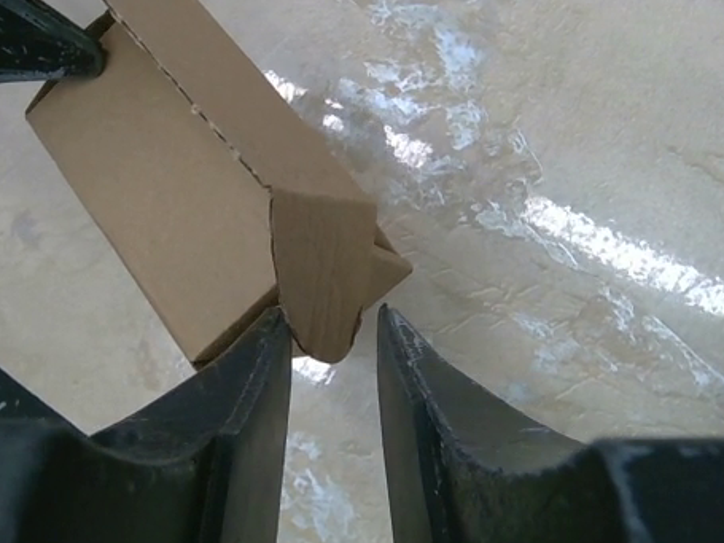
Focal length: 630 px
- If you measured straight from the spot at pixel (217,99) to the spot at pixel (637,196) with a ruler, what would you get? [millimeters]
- About 170 mm.
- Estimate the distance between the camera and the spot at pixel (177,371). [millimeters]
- Its depth is about 294 mm.
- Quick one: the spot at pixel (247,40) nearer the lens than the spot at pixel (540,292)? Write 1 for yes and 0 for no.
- 0
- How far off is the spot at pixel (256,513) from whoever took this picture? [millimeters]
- 91 mm or so.
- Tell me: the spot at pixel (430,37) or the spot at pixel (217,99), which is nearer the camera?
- The spot at pixel (217,99) is nearer.
